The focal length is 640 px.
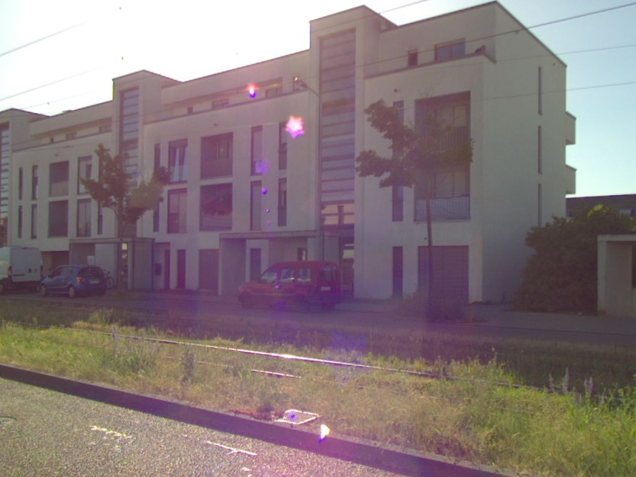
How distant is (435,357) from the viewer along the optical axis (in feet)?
34.8

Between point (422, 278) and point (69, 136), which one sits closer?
point (422, 278)

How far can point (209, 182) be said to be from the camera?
1380 inches

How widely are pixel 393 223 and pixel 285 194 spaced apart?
7123 mm

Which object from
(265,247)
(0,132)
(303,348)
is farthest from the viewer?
(0,132)

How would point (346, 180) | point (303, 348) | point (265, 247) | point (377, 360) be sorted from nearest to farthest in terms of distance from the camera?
point (377, 360) → point (303, 348) → point (346, 180) → point (265, 247)

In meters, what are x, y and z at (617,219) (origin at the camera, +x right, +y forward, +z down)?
(11.59, 25.87, -0.69)

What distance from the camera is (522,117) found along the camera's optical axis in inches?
1196

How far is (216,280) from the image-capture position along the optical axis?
34.9m

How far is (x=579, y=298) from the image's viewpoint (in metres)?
22.5

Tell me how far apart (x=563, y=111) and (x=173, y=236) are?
22581 mm

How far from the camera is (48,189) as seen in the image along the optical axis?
4441 centimetres

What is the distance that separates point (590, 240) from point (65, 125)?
36800 mm

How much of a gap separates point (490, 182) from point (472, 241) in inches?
99.2

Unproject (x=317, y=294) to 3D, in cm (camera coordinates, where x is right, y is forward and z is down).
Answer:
(-4, 2136, 181)

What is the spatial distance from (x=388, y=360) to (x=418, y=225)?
1808 centimetres

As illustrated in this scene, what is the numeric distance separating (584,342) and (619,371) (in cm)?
412

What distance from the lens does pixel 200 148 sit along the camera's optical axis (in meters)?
35.6

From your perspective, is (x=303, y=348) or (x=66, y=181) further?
(x=66, y=181)

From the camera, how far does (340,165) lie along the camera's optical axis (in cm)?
3271

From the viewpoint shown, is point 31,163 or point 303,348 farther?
point 31,163

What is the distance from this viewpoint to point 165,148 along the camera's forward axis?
122 feet

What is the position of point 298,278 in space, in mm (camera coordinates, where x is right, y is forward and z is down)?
(-693, 21917, 1333)
